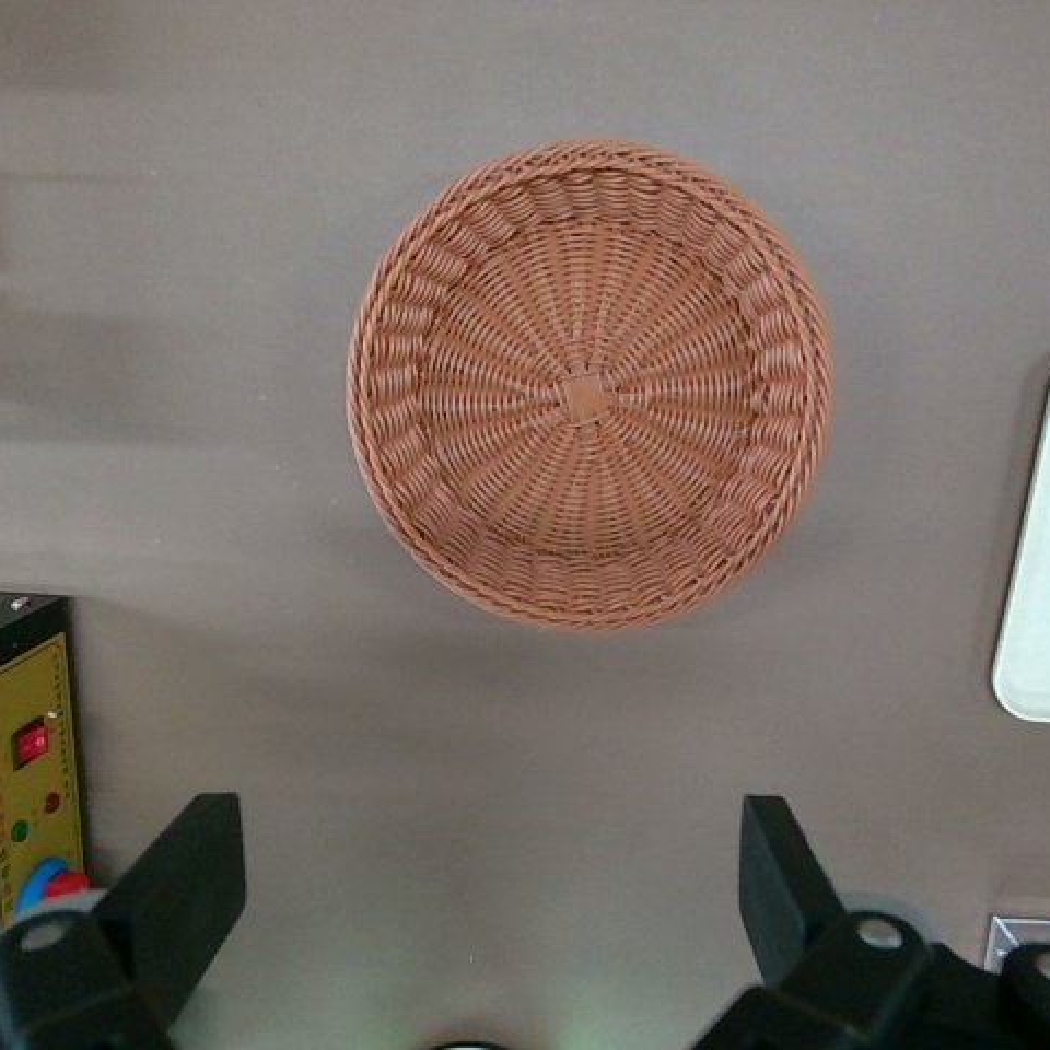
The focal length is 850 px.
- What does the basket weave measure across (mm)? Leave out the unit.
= 289
